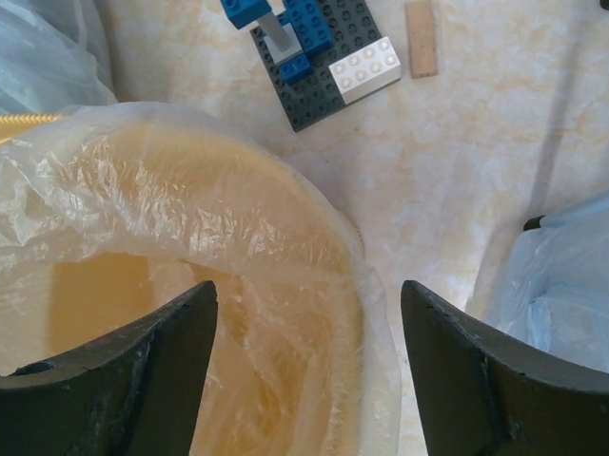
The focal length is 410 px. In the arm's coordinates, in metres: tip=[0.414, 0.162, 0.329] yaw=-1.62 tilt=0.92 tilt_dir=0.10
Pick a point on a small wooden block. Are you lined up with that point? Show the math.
Small wooden block: pixel (426, 45)
Spot straight below the gripper: (312, 285)
Error right in the image ~ 0.063 m
Error up in the image ~ 0.221 m
Image right, in the arm's axes = (cos(yaw), sin(yaw)) = (cos(-1.62), sin(-1.62)) = (-0.049, -0.999)
Image up, in the arm's axes = (-sin(yaw), cos(yaw)) = (0.999, -0.049)
Move = error right * image right + error up * image up = 0.063 * (-0.049, -0.999) + 0.221 * (0.999, -0.049) = (0.218, -0.074) m
New position = tip + move = (0.414, 0.162) + (0.218, -0.074) = (0.632, 0.088) m
Length of the move = sqrt(0.218**2 + (-0.074)**2) = 0.230 m
Lined up (within 0.02 m)? 0.230 >= 0.02, so no
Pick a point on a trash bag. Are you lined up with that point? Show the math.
Trash bag: pixel (605, 298)
Spot straight below the gripper: (312, 285)
Error right in the image ~ 0.189 m
Error up in the image ~ -0.026 m
Image right, in the arm's axes = (cos(yaw), sin(yaw)) = (cos(-1.62), sin(-1.62)) = (-0.049, -0.999)
Image up, in the arm's axes = (-sin(yaw), cos(yaw)) = (0.999, -0.049)
Move = error right * image right + error up * image up = 0.189 * (-0.049, -0.999) + (-0.026) * (0.999, -0.049) = (-0.035, -0.188) m
New position = tip + move = (0.414, 0.162) + (-0.035, -0.188) = (0.379, -0.026) m
Length of the move = sqrt((-0.035)**2 + (-0.188)**2) = 0.191 m
Lined up (within 0.02 m)? 0.191 >= 0.02, so no
